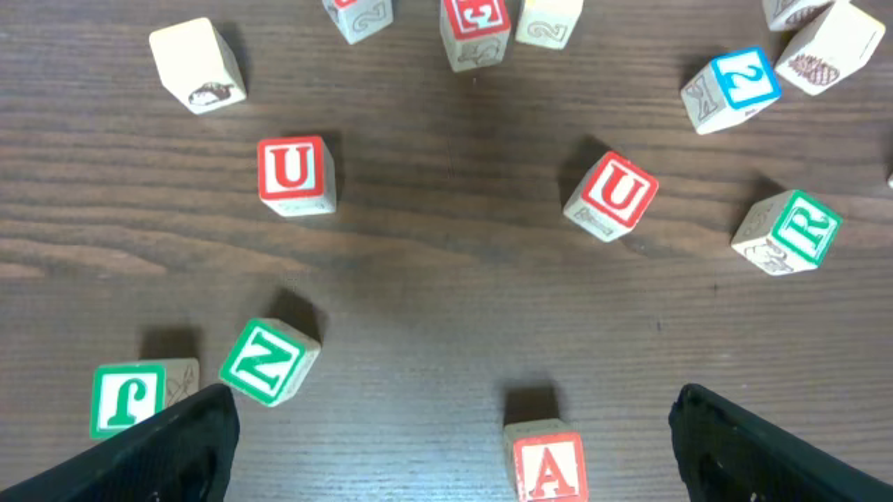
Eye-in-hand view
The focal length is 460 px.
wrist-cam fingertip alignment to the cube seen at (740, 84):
Right by 148 millimetres, up by 48 millimetres.
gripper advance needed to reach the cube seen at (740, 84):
172 millimetres.
